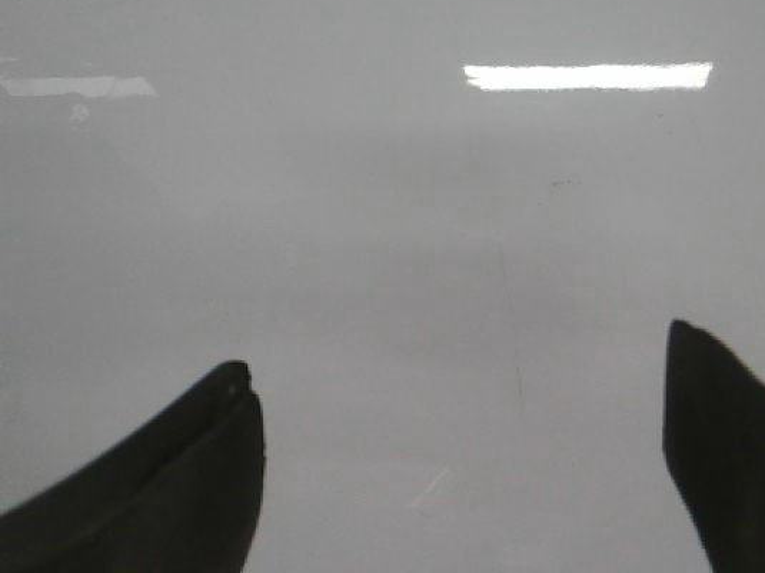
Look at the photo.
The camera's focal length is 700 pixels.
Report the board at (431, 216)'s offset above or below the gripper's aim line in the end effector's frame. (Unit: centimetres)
Move the gripper 4.9 cm down.
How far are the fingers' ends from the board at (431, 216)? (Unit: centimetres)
Estimated at 22.5 cm.
